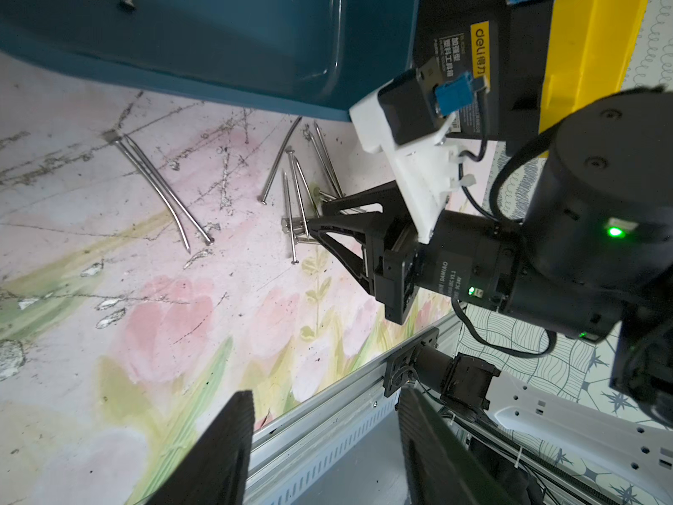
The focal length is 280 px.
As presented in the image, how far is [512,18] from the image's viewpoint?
23.8 cm

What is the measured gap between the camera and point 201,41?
6.22 inches

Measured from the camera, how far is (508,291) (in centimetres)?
17.8

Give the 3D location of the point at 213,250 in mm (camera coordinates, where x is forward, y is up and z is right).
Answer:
(199, 2, -88)

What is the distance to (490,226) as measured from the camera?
19.0 cm

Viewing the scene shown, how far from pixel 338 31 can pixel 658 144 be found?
0.21 m

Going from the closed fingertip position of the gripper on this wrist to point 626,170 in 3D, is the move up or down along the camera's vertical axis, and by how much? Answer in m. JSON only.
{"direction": "up", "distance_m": 0.076}

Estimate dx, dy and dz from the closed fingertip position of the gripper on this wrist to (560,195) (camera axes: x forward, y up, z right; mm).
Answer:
(23, 70, 95)

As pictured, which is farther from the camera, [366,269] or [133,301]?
[366,269]

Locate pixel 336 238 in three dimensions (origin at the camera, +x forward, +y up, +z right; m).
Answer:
(0.269, 0.013, -0.001)

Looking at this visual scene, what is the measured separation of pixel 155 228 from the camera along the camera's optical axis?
16.8cm

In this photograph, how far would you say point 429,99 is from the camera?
13.9cm

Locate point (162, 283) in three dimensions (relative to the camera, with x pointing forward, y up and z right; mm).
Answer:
(179, -18, -112)

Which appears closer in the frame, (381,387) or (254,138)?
(254,138)

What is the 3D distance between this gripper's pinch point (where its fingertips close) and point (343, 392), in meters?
0.32

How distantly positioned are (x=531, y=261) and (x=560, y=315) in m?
0.04

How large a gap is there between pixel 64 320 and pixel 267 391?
0.18 m

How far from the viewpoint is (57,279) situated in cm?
14.0

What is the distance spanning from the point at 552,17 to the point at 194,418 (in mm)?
404

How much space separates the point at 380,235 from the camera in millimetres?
193

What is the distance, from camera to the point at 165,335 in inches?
7.42

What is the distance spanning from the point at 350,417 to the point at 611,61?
458 mm

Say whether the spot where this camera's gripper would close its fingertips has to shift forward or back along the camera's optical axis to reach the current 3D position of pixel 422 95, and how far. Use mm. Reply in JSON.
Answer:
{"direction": "forward", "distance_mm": 41}

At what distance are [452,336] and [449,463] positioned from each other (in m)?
0.75

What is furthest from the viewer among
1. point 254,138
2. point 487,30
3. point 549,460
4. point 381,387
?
point 549,460

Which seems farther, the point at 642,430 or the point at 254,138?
the point at 642,430

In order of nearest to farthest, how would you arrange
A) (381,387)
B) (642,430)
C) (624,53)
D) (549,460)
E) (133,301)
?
1. (133,301)
2. (624,53)
3. (642,430)
4. (381,387)
5. (549,460)
